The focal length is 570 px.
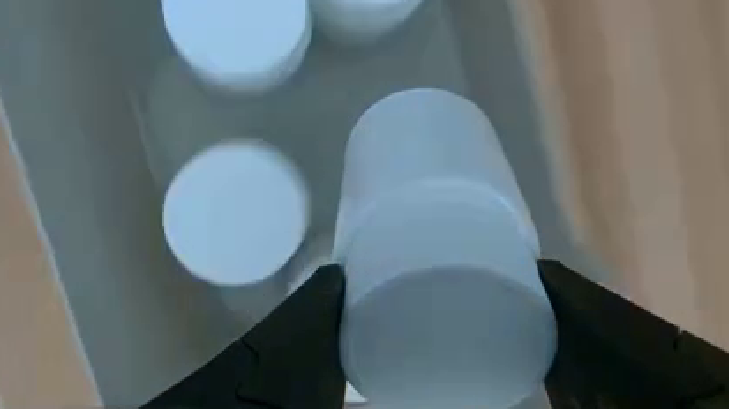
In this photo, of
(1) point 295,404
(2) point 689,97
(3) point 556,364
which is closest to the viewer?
(1) point 295,404

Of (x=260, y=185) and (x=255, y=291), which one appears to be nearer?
(x=260, y=185)

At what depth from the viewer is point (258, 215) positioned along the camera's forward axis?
165 mm

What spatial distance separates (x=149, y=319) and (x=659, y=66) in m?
0.229

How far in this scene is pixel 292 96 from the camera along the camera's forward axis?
0.718 feet

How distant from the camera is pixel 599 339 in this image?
2.98 inches

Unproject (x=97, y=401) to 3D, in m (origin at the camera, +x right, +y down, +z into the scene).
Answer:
(-0.101, 0.075, 0.222)

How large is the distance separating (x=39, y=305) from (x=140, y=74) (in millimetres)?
94

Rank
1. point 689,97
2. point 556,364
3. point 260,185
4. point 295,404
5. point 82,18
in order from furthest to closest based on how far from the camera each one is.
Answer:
point 689,97 > point 82,18 > point 260,185 > point 556,364 > point 295,404

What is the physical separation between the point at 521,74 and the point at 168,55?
13.7 centimetres

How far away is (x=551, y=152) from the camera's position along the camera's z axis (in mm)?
231

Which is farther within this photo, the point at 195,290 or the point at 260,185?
the point at 195,290

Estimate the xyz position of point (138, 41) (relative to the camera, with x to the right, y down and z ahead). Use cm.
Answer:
(-8.4, -6.1, 21.2)

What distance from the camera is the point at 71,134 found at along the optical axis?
21.3 cm

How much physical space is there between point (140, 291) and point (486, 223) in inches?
6.48

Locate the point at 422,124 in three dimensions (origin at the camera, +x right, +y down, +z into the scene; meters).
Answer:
(0.013, -0.018, 0.129)

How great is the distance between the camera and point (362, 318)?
91 mm

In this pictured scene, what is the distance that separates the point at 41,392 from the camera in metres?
0.221

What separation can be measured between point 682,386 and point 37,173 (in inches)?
8.63

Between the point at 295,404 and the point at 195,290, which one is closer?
the point at 295,404

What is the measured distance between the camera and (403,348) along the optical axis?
0.095 m

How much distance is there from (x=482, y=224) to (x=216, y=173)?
9.1cm

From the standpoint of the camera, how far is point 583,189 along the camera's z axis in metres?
0.234
